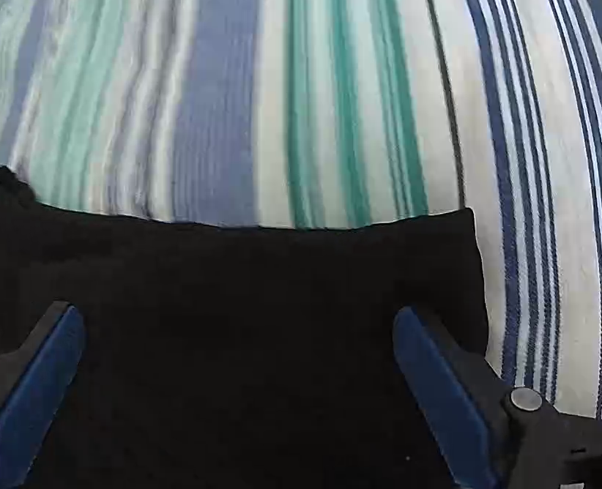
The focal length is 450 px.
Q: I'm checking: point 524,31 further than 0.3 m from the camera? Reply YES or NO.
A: NO.
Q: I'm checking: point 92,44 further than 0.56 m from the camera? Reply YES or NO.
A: NO.
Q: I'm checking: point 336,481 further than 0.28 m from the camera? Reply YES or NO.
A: NO.
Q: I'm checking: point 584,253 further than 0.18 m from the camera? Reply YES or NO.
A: NO.
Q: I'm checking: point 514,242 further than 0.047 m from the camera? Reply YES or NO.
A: YES.
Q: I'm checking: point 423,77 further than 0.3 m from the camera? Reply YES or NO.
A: NO.
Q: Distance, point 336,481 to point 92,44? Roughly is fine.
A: 0.32 m.
